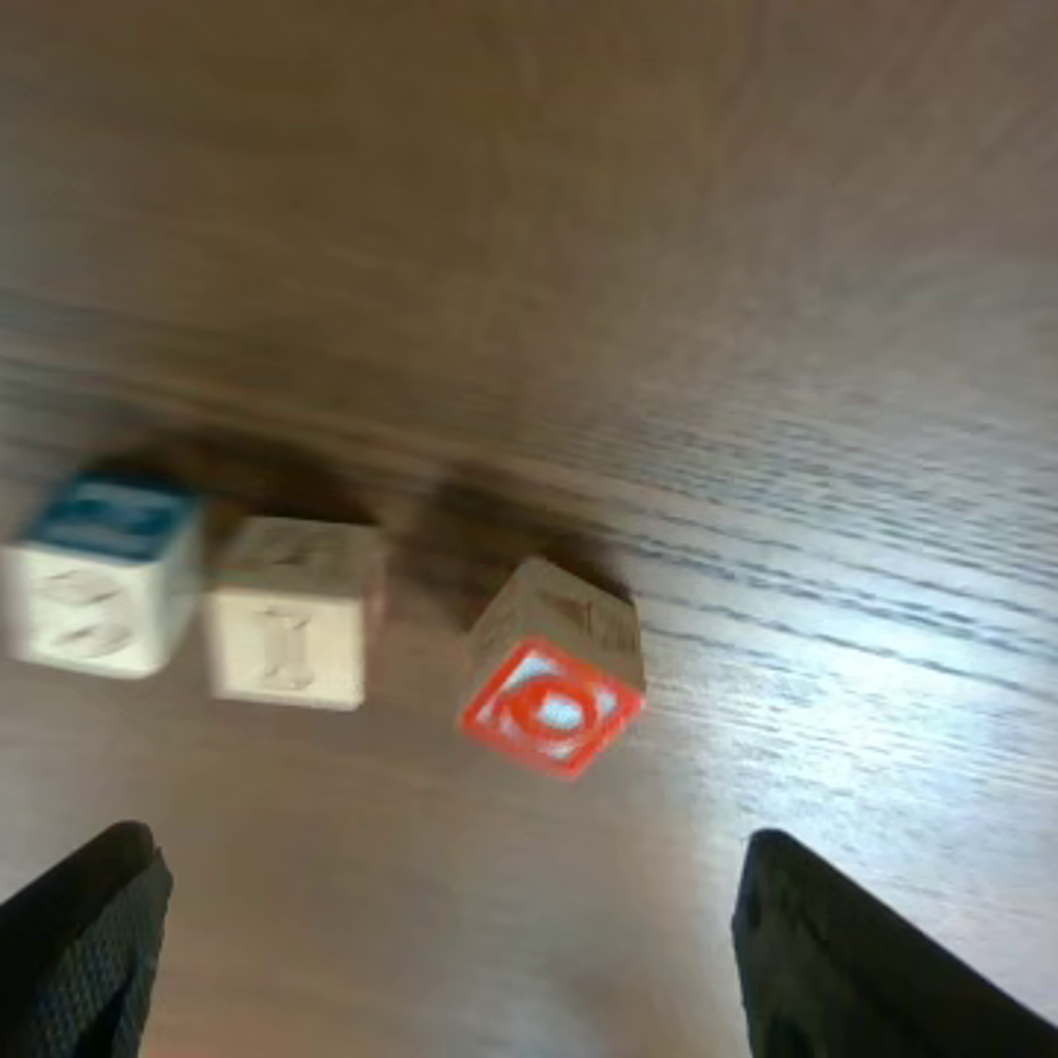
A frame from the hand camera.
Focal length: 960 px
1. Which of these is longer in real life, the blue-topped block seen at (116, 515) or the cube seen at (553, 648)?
cube
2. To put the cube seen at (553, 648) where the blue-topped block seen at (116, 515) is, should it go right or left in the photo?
left
